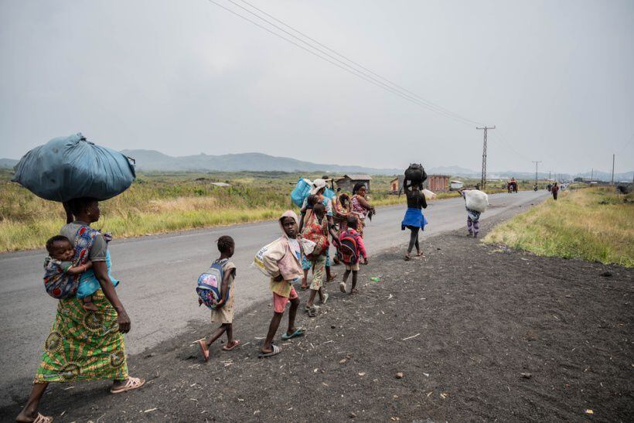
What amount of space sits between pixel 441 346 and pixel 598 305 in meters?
2.85

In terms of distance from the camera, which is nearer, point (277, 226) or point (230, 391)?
point (230, 391)

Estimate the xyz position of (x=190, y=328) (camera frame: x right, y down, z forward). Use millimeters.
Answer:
(-1677, 1549, 4637)

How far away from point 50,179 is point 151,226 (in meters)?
11.1

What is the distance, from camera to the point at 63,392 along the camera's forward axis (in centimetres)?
331

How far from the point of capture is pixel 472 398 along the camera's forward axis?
2.97 metres

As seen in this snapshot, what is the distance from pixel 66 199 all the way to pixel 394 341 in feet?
11.7

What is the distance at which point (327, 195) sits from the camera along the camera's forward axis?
691 cm

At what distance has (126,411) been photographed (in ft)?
9.69

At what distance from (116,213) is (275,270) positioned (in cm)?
1383

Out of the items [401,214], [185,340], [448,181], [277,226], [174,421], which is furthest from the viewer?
[448,181]

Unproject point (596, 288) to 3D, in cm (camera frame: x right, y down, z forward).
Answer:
(455, 126, 569)

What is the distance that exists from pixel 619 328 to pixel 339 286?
3843 mm

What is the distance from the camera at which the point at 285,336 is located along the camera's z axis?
422 centimetres

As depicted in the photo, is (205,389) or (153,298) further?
(153,298)

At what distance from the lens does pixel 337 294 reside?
587 cm

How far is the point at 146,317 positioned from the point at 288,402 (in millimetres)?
2935

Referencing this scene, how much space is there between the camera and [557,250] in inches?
332

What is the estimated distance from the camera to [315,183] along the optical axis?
5.94 meters

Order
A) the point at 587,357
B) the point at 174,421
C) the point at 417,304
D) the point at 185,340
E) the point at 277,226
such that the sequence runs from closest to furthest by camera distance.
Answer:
the point at 174,421 < the point at 587,357 < the point at 185,340 < the point at 417,304 < the point at 277,226

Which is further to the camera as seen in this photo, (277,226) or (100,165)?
(277,226)

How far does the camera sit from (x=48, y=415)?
9.73 ft

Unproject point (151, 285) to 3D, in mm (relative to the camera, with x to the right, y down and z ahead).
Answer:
(-3002, 1350, 6355)
